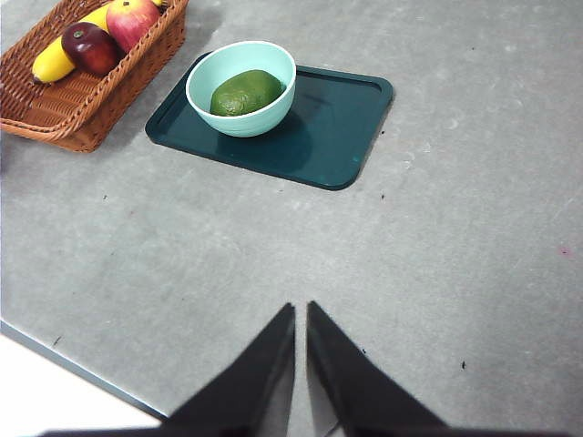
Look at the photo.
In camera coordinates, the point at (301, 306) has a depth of 355 mm.
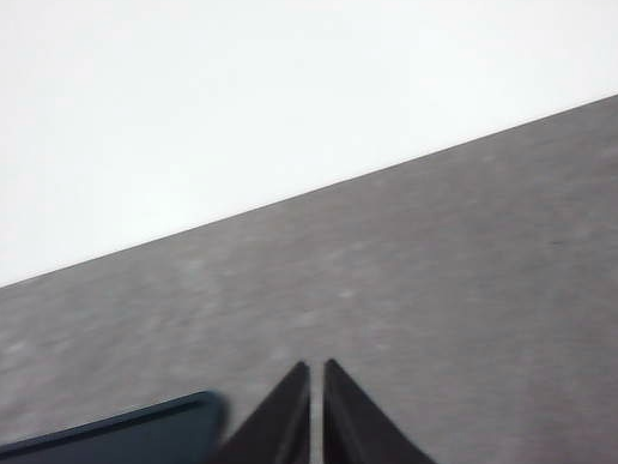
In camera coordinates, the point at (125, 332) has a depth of 577 mm.
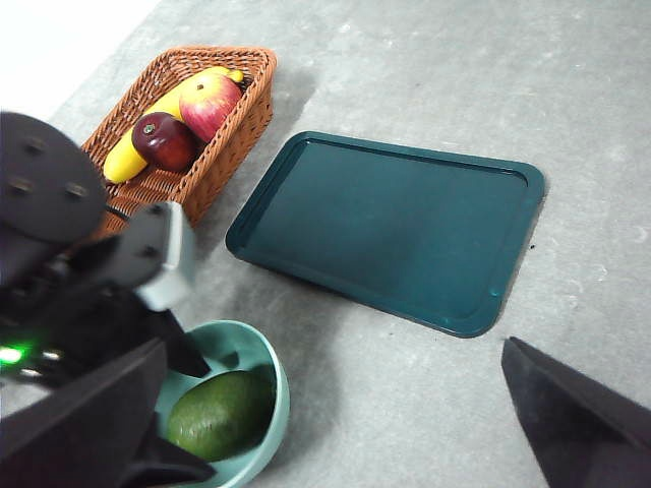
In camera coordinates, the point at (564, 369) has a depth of 101 mm.
